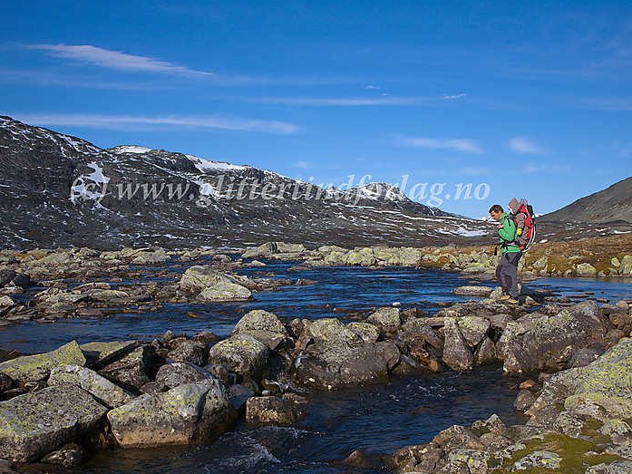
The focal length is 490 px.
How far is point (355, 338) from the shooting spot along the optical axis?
16.8m

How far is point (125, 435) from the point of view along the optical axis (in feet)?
34.2

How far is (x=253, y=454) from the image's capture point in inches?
395

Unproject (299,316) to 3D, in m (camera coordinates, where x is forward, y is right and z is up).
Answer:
(24.16, -0.79, -3.91)

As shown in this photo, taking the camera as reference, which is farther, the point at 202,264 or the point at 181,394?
the point at 202,264

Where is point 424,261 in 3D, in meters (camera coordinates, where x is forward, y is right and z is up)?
(66.54, 14.68, -3.34)

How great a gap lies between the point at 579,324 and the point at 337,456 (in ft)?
34.3

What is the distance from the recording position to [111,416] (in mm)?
10449

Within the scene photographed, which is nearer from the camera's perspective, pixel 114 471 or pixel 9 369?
pixel 114 471

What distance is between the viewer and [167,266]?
64.3m

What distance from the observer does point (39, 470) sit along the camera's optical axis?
925 cm

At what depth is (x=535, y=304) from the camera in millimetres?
23998

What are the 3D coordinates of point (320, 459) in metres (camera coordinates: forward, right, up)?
(9.80, 0.09, -4.41)

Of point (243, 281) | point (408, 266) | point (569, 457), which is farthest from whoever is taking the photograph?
point (408, 266)

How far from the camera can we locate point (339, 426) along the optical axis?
37.4ft

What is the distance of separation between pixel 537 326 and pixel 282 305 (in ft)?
50.7

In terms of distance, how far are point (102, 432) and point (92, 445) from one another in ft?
0.96

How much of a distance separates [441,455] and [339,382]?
5778mm

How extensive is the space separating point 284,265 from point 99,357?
181ft

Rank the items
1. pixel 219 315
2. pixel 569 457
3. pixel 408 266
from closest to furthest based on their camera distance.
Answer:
pixel 569 457 < pixel 219 315 < pixel 408 266

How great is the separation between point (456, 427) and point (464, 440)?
0.36m

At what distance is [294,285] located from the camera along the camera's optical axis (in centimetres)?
4049

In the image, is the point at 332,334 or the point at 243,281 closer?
the point at 332,334
